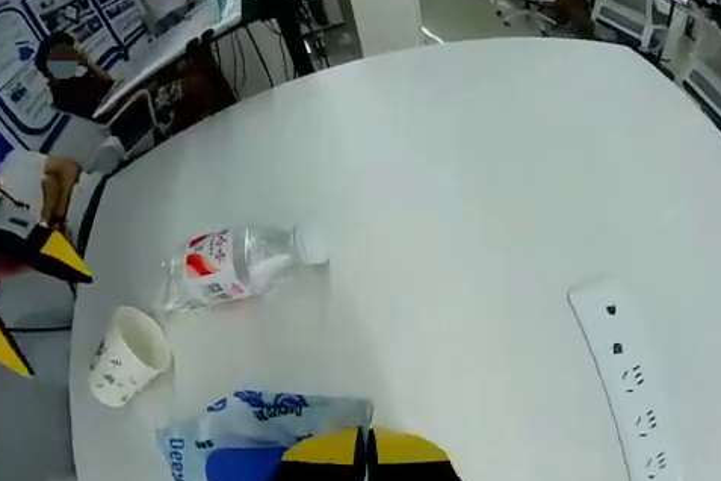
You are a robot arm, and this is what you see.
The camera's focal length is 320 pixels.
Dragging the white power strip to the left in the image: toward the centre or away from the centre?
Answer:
toward the centre
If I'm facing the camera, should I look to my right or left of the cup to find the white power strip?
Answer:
left
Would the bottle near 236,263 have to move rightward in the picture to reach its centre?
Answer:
yes
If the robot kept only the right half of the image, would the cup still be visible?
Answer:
no
